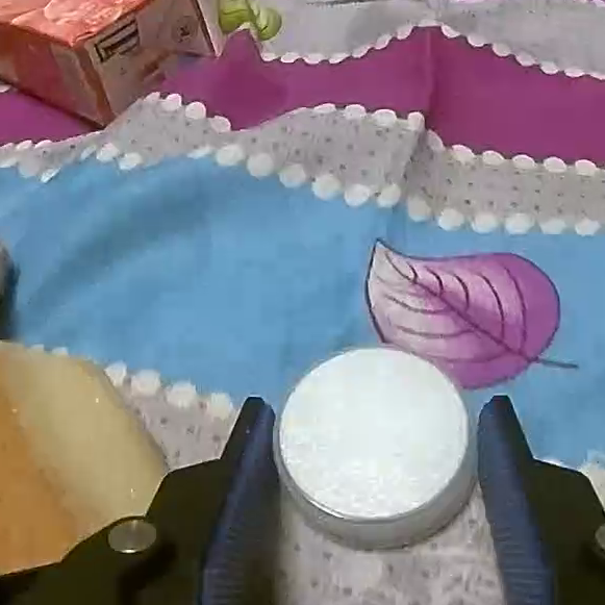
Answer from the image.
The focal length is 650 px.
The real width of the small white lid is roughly 0.034 meters.
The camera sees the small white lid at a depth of 0.109 meters.
